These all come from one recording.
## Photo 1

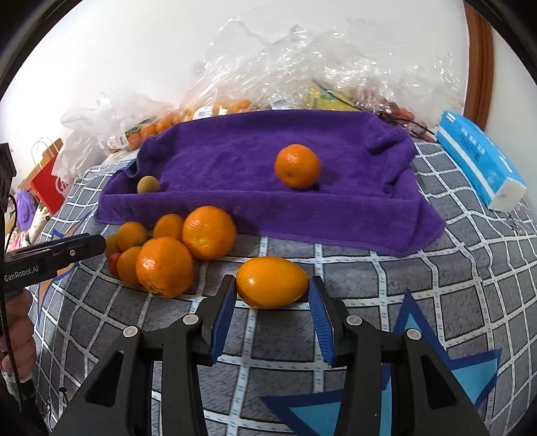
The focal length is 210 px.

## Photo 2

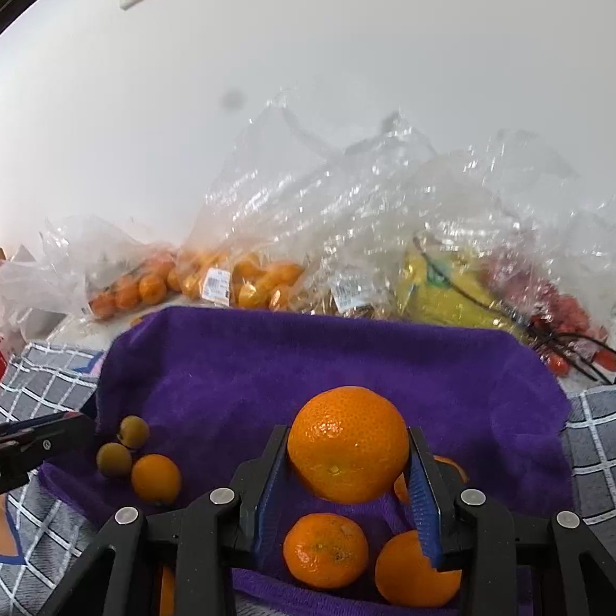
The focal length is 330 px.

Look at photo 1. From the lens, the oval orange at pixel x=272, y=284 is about 4 inches away.
